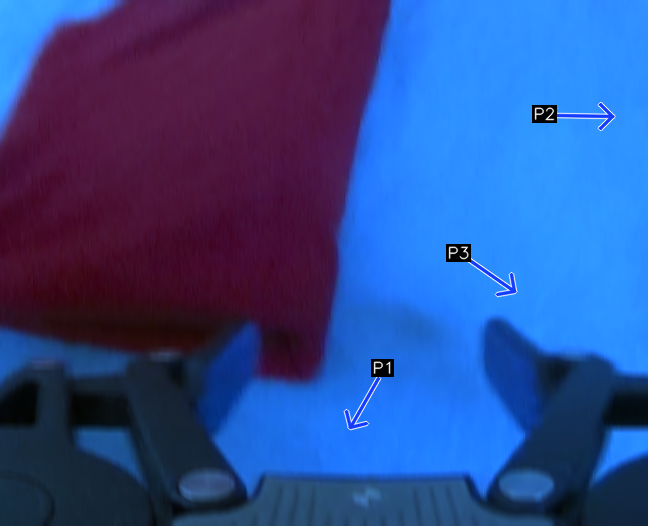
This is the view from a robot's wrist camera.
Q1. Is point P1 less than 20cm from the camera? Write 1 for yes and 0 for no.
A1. 1

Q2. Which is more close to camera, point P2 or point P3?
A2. point P3

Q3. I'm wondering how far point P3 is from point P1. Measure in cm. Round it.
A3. 7cm

